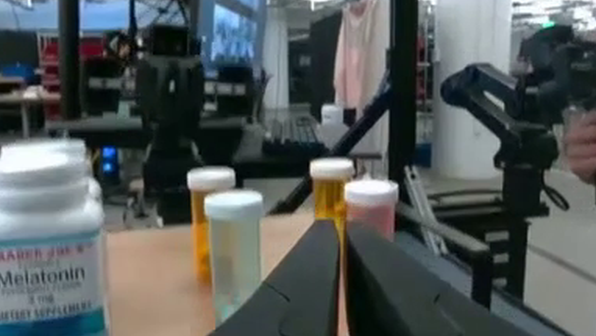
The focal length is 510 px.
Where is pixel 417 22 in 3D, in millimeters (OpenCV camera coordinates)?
(183, -222, 768)

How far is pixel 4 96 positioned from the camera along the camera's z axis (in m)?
4.204

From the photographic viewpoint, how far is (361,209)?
29.3cm

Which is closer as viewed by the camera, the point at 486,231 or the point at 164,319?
the point at 164,319

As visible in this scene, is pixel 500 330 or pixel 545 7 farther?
pixel 545 7

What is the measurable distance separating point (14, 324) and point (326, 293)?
0.213 metres

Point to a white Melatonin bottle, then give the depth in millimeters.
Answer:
(41, 251), 225 millimeters

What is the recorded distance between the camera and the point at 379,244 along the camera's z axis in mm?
91

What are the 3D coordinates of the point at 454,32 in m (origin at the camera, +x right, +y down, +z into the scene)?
(1.306, -1.133, 4.180)

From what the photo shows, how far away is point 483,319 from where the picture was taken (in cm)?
6.4

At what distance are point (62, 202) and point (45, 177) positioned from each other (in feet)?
0.044

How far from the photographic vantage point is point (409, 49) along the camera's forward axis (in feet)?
2.550

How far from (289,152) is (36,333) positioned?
60.6 centimetres

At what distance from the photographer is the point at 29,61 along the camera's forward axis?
4.308 m

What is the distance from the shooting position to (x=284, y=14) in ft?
15.545

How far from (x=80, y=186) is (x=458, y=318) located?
0.205 m

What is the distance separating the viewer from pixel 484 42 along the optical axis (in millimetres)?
4181

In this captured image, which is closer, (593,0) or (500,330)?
(500,330)
